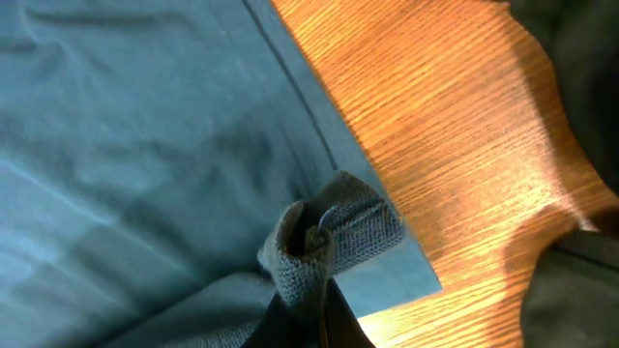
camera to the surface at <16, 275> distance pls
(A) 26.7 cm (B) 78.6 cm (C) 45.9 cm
(A)
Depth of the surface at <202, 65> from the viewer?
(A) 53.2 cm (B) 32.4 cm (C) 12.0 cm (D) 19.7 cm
(D)
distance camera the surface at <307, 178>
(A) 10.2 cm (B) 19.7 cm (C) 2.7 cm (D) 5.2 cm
(B)
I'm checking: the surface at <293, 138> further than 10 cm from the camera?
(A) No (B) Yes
(B)
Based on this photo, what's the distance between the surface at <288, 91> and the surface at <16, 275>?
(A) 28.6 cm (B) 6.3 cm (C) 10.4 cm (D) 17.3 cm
(A)
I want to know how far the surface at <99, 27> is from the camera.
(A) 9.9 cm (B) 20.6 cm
(B)
